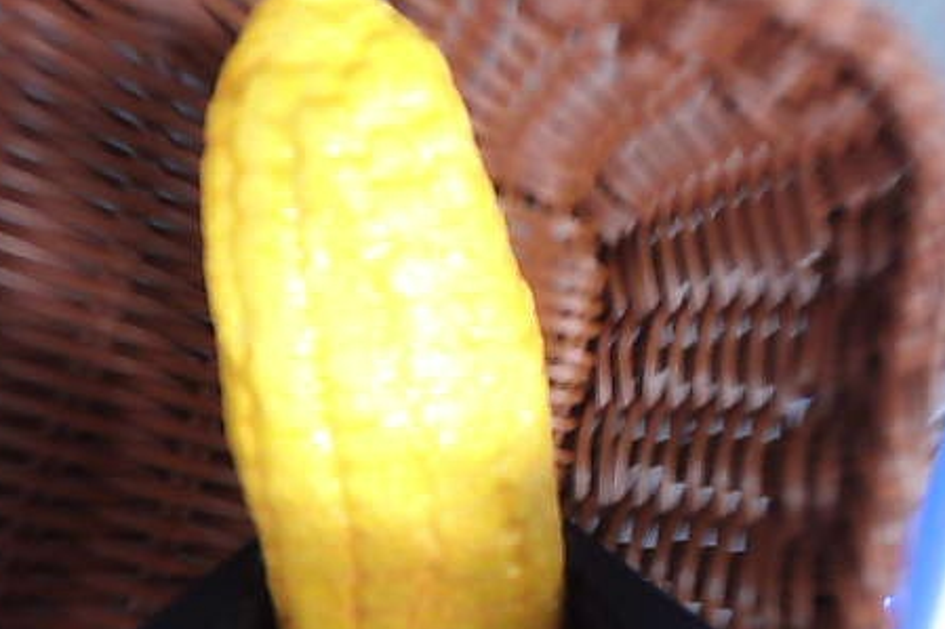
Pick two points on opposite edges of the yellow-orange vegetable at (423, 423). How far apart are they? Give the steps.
True size ≈ 3.5 cm
Opposite edges: (232, 449), (547, 407)
Size in the image = √((547 − 232)² + (449 − 407)²) = 318 px
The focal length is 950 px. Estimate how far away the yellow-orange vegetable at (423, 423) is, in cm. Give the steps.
Depth = focal length × true size / size in the image = 950 × 3.5 / 318 = 10.5 cm
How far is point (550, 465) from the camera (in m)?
0.110
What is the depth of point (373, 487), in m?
0.100
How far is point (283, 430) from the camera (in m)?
0.100
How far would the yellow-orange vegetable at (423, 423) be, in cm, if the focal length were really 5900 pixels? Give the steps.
Depth = focal length × true size / size in the image = 5900 × 3.5 / 318 = 64.9 cm
